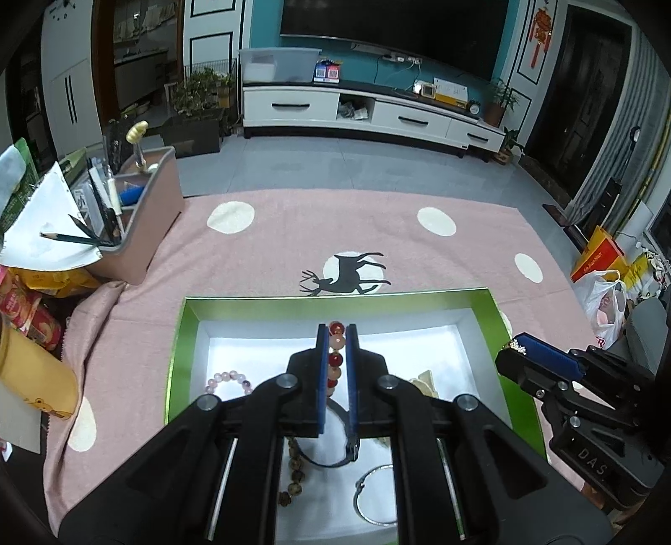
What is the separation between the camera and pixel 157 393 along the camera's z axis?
18.0 cm

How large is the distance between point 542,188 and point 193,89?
3151mm

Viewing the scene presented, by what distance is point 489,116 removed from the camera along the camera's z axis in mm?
1653

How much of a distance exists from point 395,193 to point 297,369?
15.48 inches

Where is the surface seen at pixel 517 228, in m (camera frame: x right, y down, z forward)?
(0.387, -0.080, 0.445)

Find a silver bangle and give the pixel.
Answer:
(369, 495)

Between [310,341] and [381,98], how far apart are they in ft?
5.477

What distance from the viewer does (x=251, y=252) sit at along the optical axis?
1.018 feet

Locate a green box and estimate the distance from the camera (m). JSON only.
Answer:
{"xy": [178, 336], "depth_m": 0.157}

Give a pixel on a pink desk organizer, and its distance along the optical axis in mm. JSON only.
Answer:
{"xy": [143, 218], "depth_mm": 244}

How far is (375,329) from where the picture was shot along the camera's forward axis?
0.246m

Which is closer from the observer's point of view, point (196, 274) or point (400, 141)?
point (196, 274)

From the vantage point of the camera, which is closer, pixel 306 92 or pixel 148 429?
pixel 148 429

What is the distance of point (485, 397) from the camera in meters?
0.206

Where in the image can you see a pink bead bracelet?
(229, 377)

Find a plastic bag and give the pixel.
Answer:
[606,306]

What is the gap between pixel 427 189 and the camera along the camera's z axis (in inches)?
54.58

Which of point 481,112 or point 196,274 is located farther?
point 481,112

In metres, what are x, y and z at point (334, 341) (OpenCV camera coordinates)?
(-0.001, 0.039, 0.129)

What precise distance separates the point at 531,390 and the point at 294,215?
0.343 meters

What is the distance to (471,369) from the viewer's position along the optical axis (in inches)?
9.35

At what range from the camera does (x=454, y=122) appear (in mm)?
1552

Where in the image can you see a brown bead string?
(296,476)
